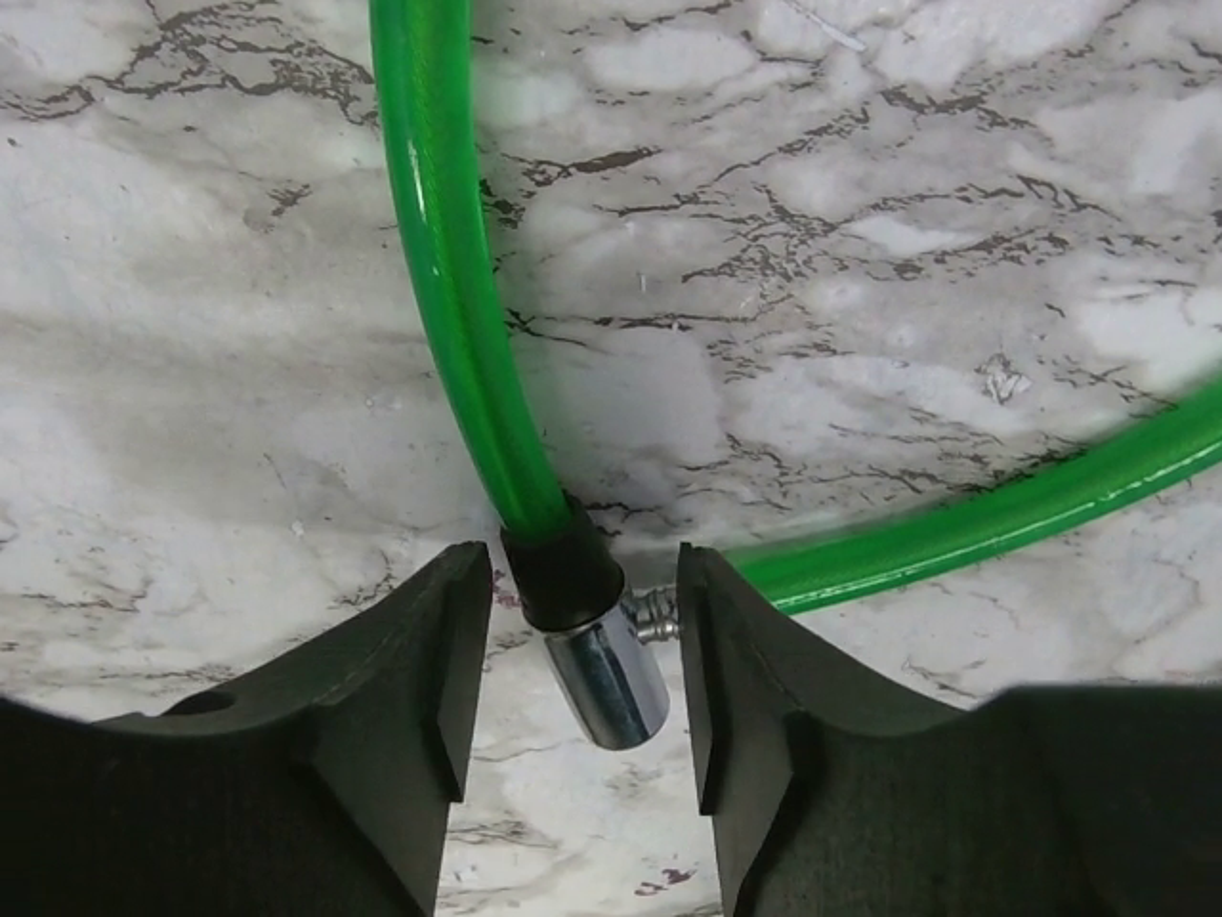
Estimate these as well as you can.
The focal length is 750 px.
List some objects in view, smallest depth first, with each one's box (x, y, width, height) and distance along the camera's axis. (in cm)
green hose: [370, 0, 852, 615]; 10.1 cm
silver metal connector: [542, 592, 128, 159]; 15.4 cm
silver metal connector: [632, 586, 48, 58]; 15.9 cm

